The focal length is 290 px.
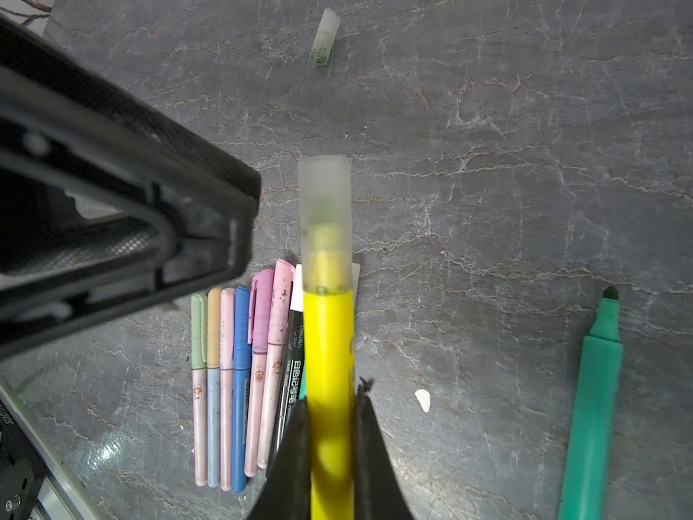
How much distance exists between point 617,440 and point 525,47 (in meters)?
0.22

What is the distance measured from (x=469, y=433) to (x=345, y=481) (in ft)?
0.43

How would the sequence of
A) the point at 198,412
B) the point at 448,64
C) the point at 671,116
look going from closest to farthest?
the point at 671,116
the point at 448,64
the point at 198,412

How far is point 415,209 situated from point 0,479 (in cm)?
48.7

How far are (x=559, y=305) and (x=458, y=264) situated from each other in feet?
0.18

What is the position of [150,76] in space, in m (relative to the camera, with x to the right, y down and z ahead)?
(-0.225, -0.197, 0.318)

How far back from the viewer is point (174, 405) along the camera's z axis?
25.0 cm

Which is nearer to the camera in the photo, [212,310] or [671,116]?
[671,116]

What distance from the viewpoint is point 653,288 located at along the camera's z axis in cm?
15.9

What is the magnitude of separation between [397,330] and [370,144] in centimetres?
12.6

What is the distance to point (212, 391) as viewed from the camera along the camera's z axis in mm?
227

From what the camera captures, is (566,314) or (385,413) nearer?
(566,314)

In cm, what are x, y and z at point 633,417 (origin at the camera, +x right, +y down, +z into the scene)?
(14.1, 7.3, 15.6)

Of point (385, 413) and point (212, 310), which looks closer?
point (385, 413)

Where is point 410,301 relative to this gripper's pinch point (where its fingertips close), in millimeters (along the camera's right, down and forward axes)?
(48, -22, 101)

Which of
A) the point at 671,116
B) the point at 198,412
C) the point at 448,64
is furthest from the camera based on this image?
the point at 198,412

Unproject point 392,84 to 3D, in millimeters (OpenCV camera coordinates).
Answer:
(34, -123, 219)

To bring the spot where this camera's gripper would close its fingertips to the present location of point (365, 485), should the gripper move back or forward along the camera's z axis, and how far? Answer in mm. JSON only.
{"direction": "back", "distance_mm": 35}

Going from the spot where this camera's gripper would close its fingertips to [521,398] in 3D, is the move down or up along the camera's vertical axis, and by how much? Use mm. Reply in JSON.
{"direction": "down", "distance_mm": 24}

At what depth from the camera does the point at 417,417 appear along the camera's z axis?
0.615 ft

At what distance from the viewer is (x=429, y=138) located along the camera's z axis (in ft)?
0.67

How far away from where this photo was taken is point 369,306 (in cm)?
20.5

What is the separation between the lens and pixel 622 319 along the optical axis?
0.16 m

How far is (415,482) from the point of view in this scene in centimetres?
18.4

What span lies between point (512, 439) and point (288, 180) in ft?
0.71

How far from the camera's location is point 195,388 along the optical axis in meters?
0.23

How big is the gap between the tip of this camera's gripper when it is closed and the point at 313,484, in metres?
0.02
